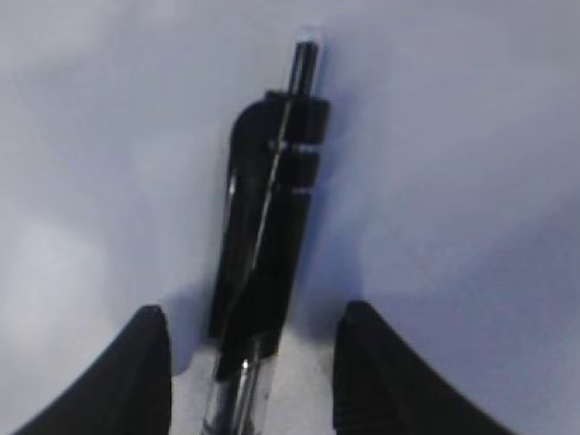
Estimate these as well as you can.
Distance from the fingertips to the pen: 2.0 cm.
